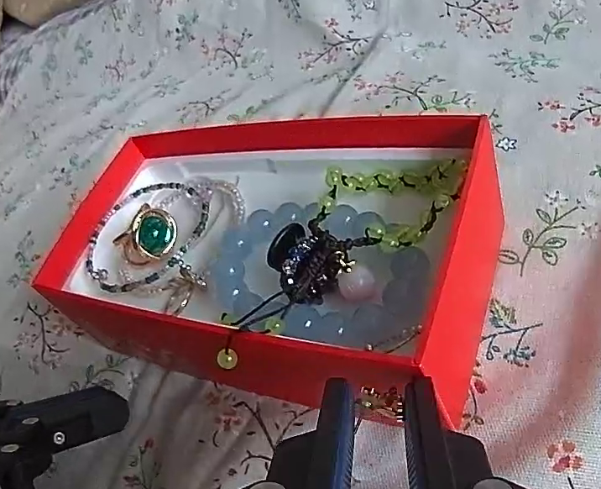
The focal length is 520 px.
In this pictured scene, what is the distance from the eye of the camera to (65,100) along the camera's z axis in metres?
0.530

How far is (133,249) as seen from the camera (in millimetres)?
226

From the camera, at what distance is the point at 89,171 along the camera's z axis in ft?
1.248

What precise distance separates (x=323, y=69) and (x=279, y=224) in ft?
0.733

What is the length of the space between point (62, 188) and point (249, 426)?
0.275 metres

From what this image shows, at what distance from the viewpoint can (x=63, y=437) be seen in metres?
0.171

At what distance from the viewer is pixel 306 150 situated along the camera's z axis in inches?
8.52

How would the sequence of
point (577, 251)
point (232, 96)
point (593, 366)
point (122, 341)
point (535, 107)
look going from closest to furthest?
point (593, 366)
point (577, 251)
point (122, 341)
point (535, 107)
point (232, 96)

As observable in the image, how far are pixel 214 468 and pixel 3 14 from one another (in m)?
1.078

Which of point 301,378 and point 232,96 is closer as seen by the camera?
point 301,378

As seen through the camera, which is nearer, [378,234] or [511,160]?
[378,234]

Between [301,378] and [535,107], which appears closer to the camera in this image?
[301,378]

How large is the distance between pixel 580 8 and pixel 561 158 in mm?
186

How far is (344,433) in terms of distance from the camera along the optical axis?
0.314ft

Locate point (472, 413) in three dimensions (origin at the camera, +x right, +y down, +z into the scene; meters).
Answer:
(0.059, 0.060, 0.167)

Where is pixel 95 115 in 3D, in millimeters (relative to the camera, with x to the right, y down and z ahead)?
(-198, -121, 454)

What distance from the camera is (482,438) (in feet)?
0.522

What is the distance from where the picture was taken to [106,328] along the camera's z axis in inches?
8.37

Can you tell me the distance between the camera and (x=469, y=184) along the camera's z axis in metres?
0.153

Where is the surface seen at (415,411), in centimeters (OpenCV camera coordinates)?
(2.4, 3.5, 10.2)

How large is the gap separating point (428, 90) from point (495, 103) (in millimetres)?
47

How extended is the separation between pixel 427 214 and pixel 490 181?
1.22 inches

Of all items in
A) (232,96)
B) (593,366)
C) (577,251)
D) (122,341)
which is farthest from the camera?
(232,96)
